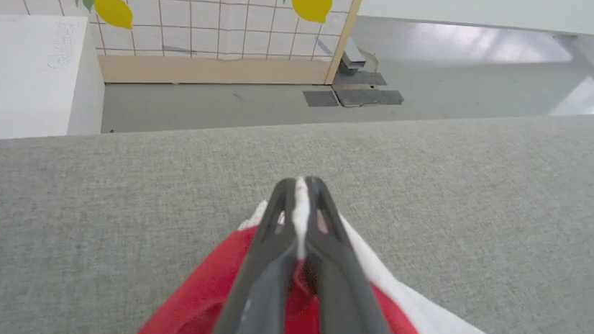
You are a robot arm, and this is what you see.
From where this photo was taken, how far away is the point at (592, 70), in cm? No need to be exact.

Roughly 118 centimetres

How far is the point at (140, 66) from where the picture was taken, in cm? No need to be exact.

Roughly 65 centimetres

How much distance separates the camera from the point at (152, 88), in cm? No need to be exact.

Roughly 68 centimetres

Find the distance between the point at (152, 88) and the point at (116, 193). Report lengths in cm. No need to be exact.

Roughly 59 centimetres

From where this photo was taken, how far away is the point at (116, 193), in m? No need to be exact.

Roughly 0.15 metres

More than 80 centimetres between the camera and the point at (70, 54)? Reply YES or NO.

NO

